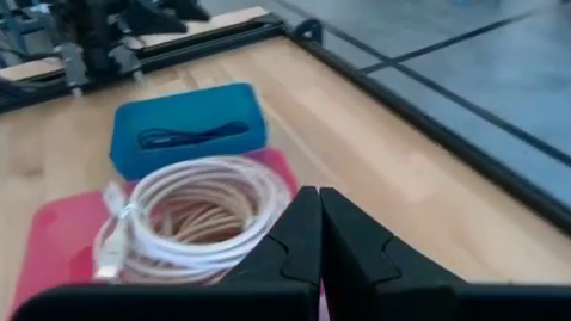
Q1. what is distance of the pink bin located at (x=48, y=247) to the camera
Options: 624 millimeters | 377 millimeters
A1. 377 millimeters

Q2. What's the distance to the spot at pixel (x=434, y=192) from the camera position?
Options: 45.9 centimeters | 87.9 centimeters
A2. 45.9 centimeters

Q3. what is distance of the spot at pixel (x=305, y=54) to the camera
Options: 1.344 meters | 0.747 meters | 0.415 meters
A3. 0.747 meters

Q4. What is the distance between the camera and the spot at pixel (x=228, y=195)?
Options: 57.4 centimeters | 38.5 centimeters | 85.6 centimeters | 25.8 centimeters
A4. 38.5 centimeters

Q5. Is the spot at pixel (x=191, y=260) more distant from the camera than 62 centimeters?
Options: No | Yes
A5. No

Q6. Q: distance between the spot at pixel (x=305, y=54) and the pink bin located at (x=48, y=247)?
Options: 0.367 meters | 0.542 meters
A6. 0.542 meters

